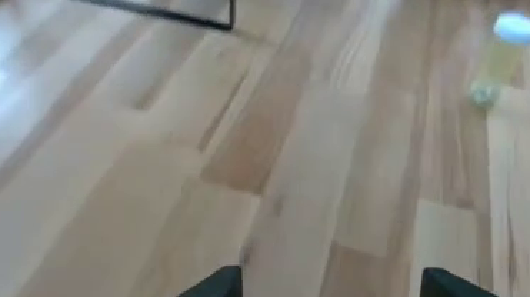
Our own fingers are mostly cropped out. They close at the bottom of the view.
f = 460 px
> How far must the jaws travel forward to reach the level of the pale bottle at pixel (505,52) in mm?
225 millimetres
> What's the tool-frame vertical offset between the gripper's line and the pale bottle at pixel (505,52) in mm?
50 millimetres up
> how much left or right till im lined up with the pale bottle at pixel (505,52)
(in mm)
125 millimetres right
